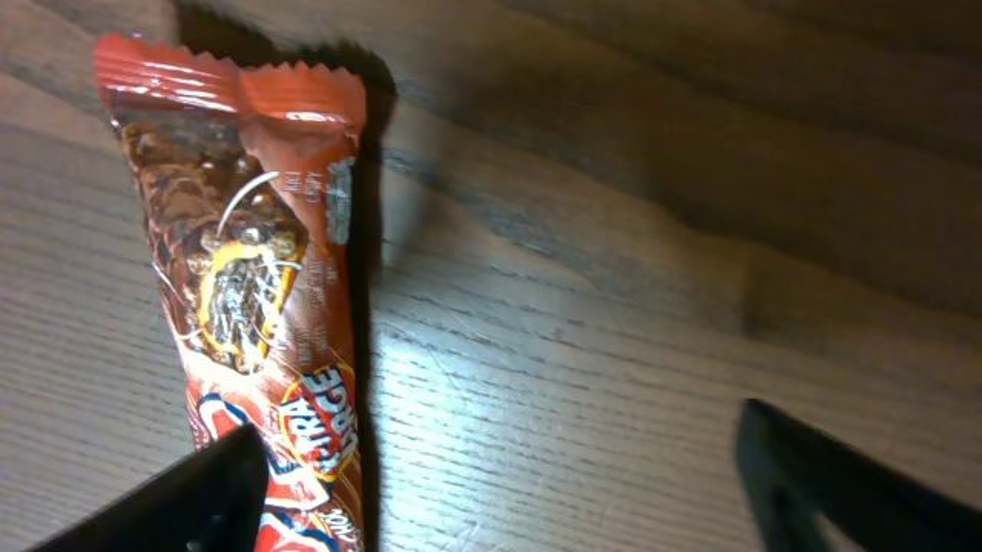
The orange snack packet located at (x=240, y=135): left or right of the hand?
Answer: Left
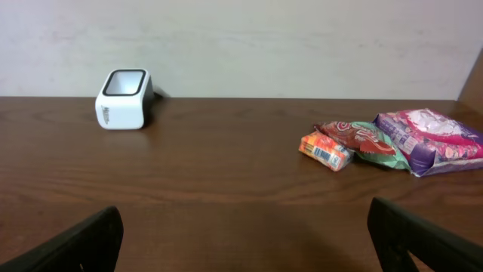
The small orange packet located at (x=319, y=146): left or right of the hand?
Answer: Right
